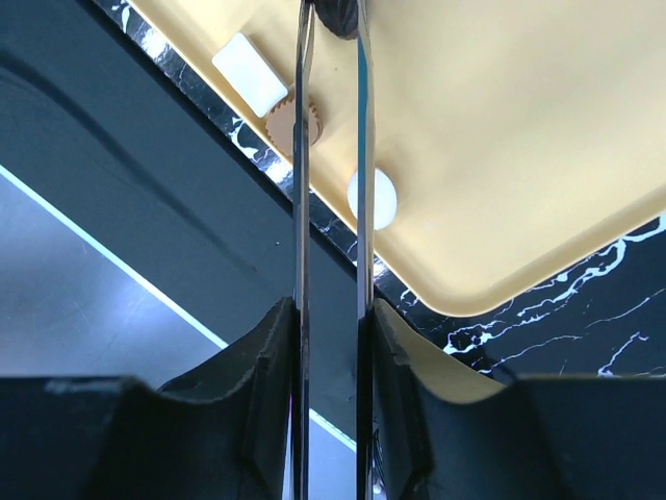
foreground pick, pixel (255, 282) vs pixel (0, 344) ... Pixel (255, 282)
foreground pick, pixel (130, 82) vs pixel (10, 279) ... Pixel (130, 82)
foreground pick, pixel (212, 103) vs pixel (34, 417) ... Pixel (34, 417)
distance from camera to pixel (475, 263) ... 10.6 in
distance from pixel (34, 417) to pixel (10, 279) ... 14.0 in
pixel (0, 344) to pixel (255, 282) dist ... 9.6 in
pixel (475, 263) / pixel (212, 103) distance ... 7.5 in
